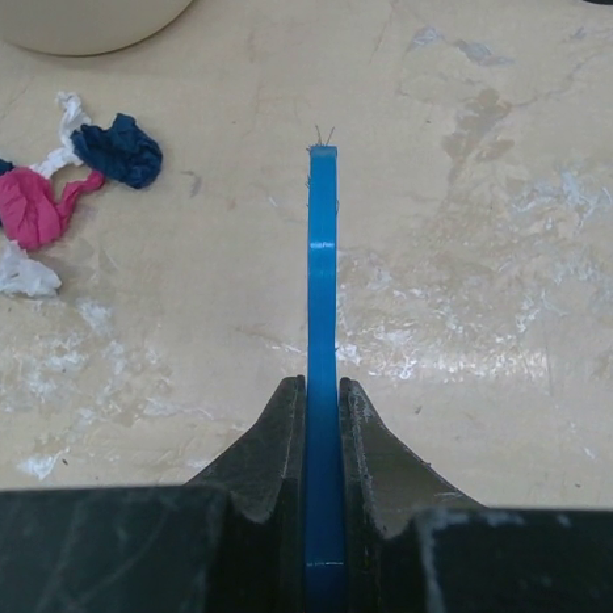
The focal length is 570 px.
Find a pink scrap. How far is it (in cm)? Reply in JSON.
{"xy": [15, 193], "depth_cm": 35.6}
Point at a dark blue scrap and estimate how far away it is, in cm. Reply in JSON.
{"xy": [120, 151], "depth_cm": 37.1}
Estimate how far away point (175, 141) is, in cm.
39.0
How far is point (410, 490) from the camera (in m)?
0.081
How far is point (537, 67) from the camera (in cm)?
39.3
